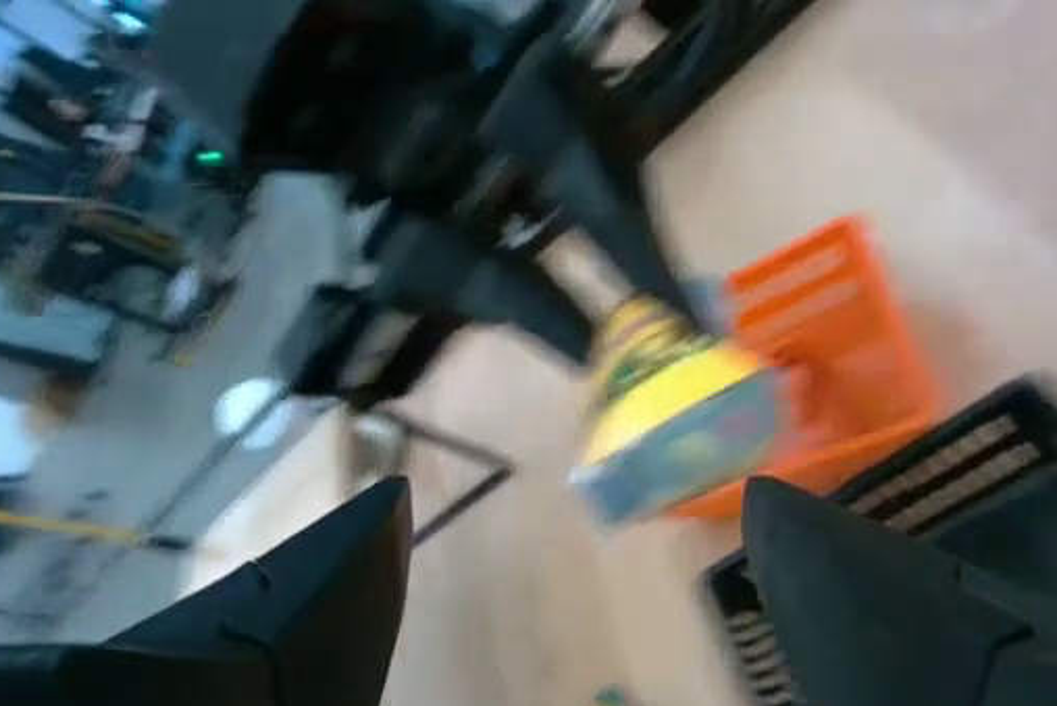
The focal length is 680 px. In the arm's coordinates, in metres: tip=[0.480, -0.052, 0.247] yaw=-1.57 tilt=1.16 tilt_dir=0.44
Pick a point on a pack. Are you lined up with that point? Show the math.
Pack: pixel (677, 407)
Spot straight below the gripper: (592, 507)
Error right in the image ≈ 0.019 m
Error up in the image ≈ 0.012 m
Image right, in the arm's axes = (cos(yaw), sin(yaw)) = (cos(-1.57), sin(-1.57)) = (0.001, -1.000)
Image up, in the arm's axes = (-sin(yaw), cos(yaw)) = (1.000, 0.001)
Move = error right · image right + error up · image up = 0.019 · (0.001, -1.000) + 0.012 · (1.000, 0.001) = (0.012, -0.019) m
Goal = tip + move = (0.480, -0.052) + (0.012, -0.019) = (0.492, -0.071) m
Length of the move = √(0.012² + (-0.019)²) = 0.022 m
Lined up (within 0.02 m)? 0.022 ≥ 0.02, so no
